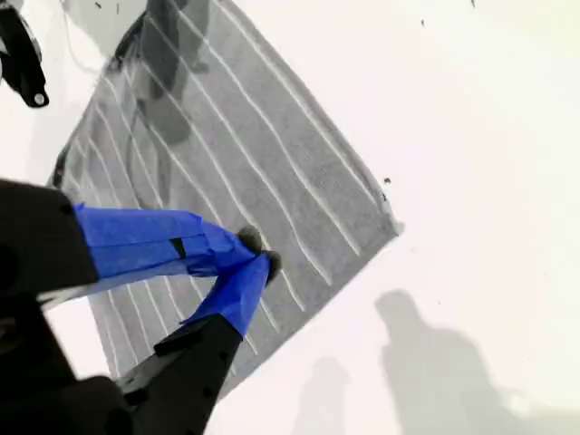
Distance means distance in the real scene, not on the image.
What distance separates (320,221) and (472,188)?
0.226ft

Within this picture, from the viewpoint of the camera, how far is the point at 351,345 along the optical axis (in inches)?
7.70

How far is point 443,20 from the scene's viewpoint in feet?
0.507

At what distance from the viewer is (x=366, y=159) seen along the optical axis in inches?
7.05

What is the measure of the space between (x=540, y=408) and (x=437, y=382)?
0.038m

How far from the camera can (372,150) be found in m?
0.177

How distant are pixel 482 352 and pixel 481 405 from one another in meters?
0.020

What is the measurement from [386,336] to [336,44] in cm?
13.3

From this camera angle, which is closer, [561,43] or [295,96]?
[561,43]

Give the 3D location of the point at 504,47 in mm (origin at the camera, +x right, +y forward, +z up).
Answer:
(73, 143, 59)

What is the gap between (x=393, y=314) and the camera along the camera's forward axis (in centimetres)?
18.1

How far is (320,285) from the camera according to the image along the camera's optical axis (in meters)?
0.199

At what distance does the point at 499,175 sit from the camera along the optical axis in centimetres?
14.8

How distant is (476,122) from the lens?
15.1 centimetres

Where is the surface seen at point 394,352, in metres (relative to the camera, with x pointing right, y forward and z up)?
(0.045, 0.182, -0.060)

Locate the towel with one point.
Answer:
(246, 154)
